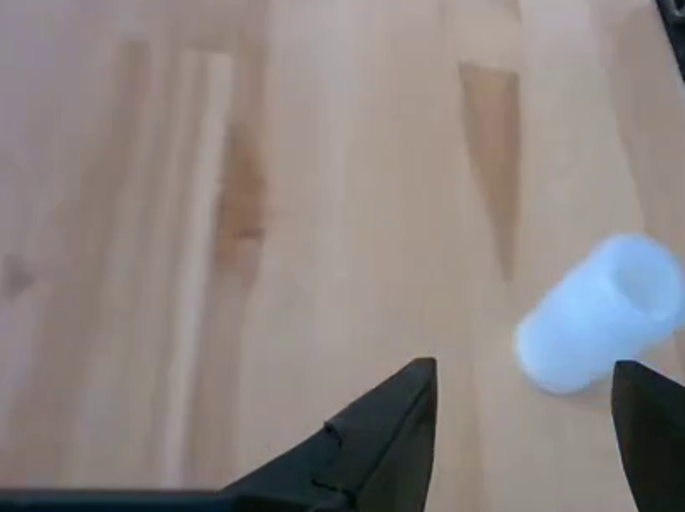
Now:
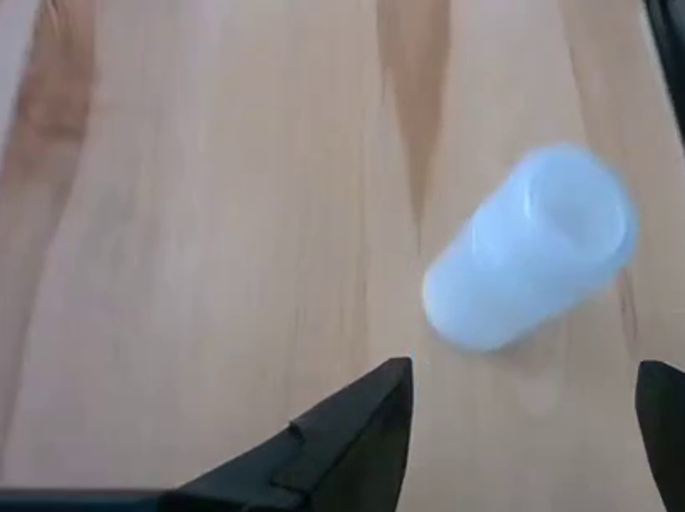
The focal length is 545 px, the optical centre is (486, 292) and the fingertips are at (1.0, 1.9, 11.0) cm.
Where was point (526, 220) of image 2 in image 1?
[605, 291]
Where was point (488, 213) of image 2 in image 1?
[573, 283]
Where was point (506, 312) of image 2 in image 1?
[583, 358]
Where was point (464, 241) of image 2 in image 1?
[553, 303]
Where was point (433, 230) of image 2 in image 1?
[523, 291]
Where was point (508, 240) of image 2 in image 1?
[590, 305]
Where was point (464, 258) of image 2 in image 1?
[554, 316]
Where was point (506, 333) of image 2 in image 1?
[584, 378]
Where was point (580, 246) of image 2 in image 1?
[644, 310]
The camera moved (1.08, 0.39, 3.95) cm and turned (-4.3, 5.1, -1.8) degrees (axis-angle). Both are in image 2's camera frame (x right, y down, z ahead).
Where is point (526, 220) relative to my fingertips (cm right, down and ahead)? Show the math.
Same point in image 1: (605, 291)
Lens distortion: small
With the camera's turn undone = (605, 291) rotated by (4.3, -5.1, 1.8) degrees = (556, 253)
Disparity in y = 253 - 220 = 33 px
Pixels from centre = 253 - 292 = -39 px
Depth = (focal length * move down - pixels from centre * move ahead) / disparity = (545 * 0.39 - (-39) * 3.95) / 33 = (212.55 - (-154.05)) / 33 = 366.6 / 33 = 11.1 cm
Right of the camera = (x - centre x) * depth / focal length = (526 - 486) * 11.1 / 545 = 0.8 cm
Down from the camera = (y - centre y) * depth / focal length = (220 - 292) * 11.1 / 545 = -1.5 cm
Offset = (right, down, depth) - fingertips = (0.8, -1.5, 11.1) - (1.0, 1.9, 11.0) = (-0.2, -3.4, 0.1) cm
Between the fingers? no
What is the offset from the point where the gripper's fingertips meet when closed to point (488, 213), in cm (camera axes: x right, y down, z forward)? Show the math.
Same point in image 1: (573, 283)
Lens distortion: small
With the camera's turn undone = (573, 283) rotated by (4.3, -5.1, 1.8) degrees = (525, 244)
Disparity in x = 525 - 488 = 37 px
Pixels from centre = 525 - 486 = 39 px
Depth = (focal length * move right - pixels from centre * move ahead) / disparity = (545 * 1.08 - 39 * 3.95) / 37 = (588.6 - 154.05) / 37 = 434.55 / 37 = 11.7 cm
Right of the camera = (x - centre x) * depth / focal length = (488 - 486) * 11.7 / 545 = 0.0 cm
Down from the camera = (y - centre y) * depth / focal length = (213 - 292) * 11.7 / 545 = -1.7 cm
Offset = (right, down, depth) - fingertips = (0.0, -1.7, 11.7) - (1.0, 1.9, 11.0) = (-1.0, -3.6, 0.7) cm
Between the fingers? no
